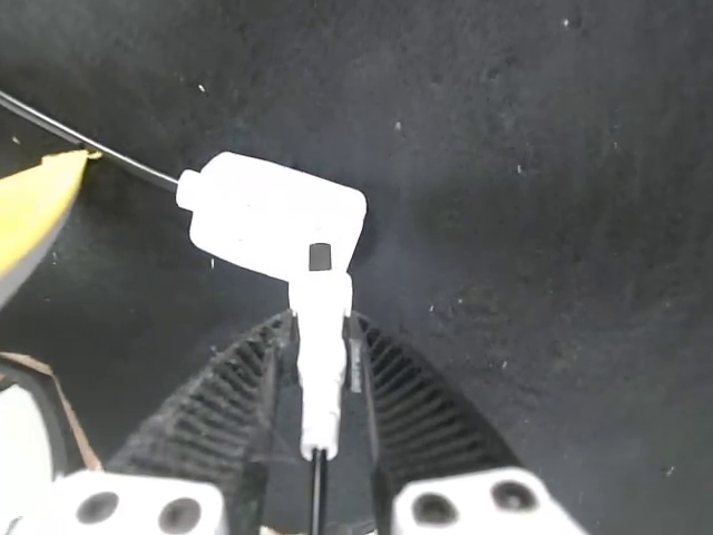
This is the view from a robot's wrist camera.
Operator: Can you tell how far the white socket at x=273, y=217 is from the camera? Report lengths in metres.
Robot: 0.151 metres.
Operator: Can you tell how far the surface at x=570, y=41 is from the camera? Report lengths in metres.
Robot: 0.137 metres.
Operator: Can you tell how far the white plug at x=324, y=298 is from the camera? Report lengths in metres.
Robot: 0.130 metres.
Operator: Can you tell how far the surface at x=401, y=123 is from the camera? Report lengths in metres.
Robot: 0.149 metres.
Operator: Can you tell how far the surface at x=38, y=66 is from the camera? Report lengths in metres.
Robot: 0.146 metres.
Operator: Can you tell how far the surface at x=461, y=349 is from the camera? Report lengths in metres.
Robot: 0.187 metres.
